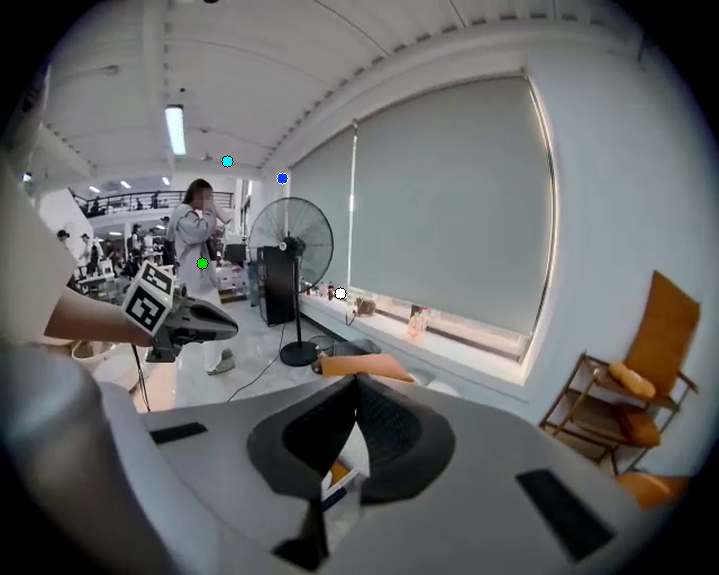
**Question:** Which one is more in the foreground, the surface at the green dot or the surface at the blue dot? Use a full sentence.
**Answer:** Measured from the camera, the closer of the surface at the green dot and the surface at the blue dot is the surface at the green dot.

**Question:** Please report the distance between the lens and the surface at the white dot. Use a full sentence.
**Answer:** The surface at the white dot sits 2.05 m from the camera.

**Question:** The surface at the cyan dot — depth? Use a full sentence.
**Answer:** The scene depth at the surface at the cyan dot is 2.39 m.

